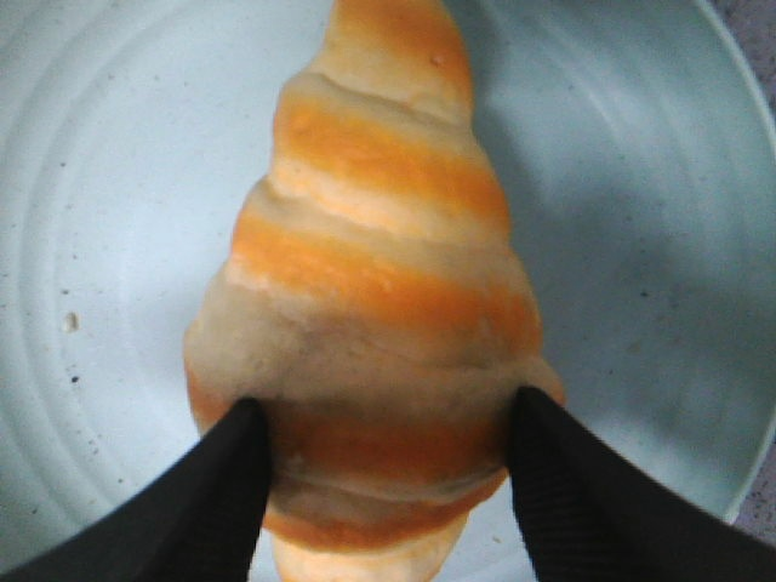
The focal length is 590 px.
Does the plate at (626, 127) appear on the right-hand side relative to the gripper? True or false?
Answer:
true
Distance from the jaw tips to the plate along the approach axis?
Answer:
The plate is 57 millimeters ahead.
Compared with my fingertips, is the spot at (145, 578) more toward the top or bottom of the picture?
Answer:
The spot at (145, 578) is nearer the bottom of the picture than the fingertips.
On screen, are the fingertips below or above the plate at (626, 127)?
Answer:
In the picture, the fingertips are below the plate at (626, 127).
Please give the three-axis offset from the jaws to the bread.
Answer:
That's 5 millimeters left, 28 millimeters up and 0 millimeters back.
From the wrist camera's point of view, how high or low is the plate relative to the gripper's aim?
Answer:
Shift 53 millimeters up to line up.
